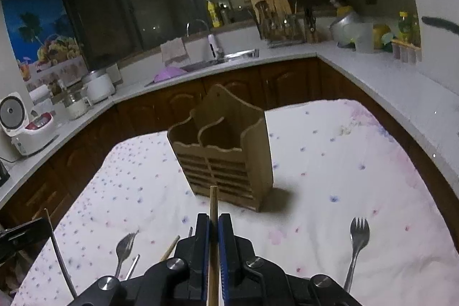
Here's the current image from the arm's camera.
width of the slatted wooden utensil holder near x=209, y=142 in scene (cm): 18
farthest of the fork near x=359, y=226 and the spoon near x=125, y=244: spoon
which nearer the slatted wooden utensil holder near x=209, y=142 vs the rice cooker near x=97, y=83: slatted wooden utensil holder
